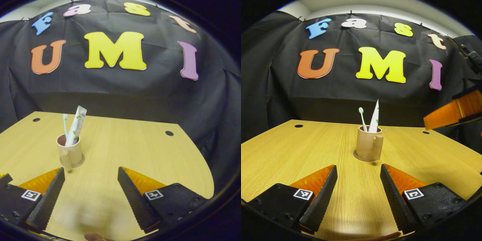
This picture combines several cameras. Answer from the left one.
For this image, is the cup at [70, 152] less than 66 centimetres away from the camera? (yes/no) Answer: Yes
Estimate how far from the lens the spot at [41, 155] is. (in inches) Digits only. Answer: 11.6
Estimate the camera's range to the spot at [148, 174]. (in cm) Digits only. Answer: 30.6
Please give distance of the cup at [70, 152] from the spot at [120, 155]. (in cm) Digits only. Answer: 18.6
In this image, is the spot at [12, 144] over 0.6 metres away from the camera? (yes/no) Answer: No
